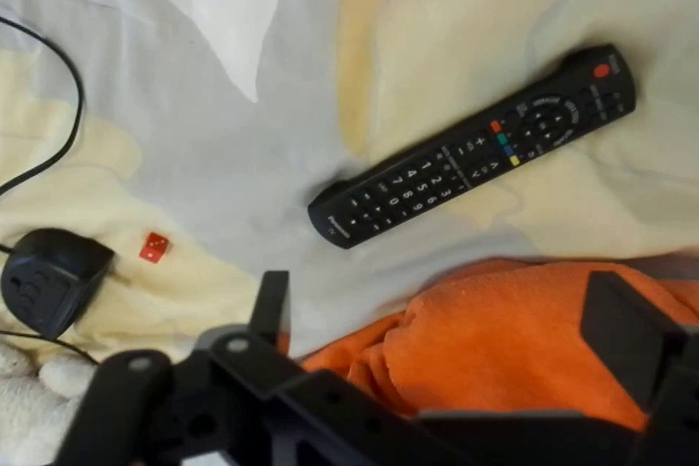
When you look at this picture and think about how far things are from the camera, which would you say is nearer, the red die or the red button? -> red button
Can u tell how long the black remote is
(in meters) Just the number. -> 0.210
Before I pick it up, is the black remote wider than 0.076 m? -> no
